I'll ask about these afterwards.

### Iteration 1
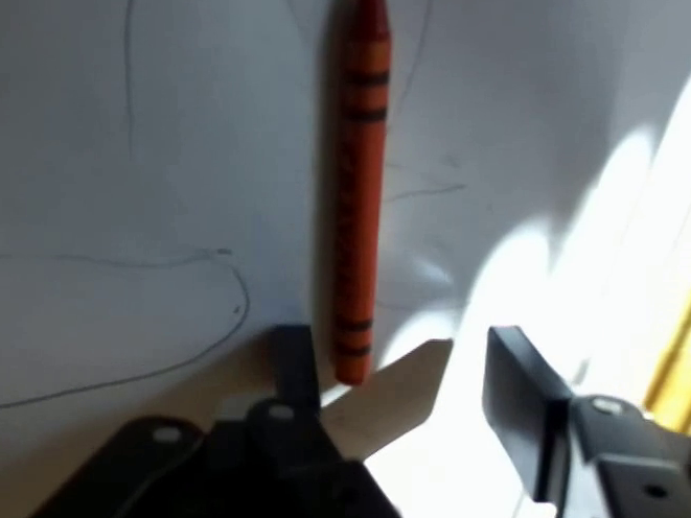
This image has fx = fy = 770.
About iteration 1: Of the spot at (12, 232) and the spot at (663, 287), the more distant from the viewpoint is the spot at (663, 287).

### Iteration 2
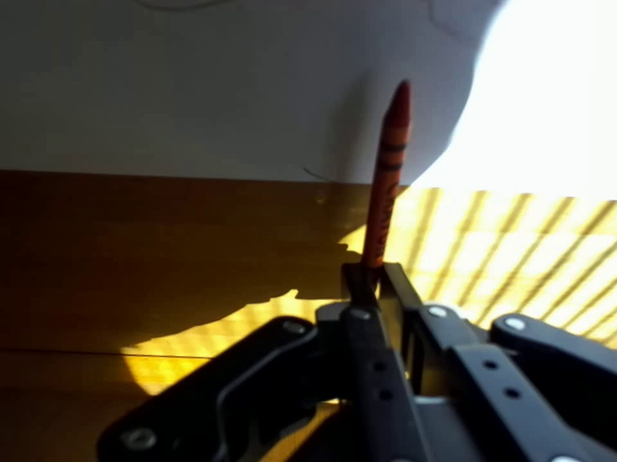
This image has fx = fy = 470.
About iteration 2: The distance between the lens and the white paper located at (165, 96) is 13.4 cm.
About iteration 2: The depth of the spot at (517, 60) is 12.2 cm.
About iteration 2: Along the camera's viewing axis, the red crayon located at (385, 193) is 13.9 cm out.
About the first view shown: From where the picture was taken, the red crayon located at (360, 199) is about 14.9 cm away.
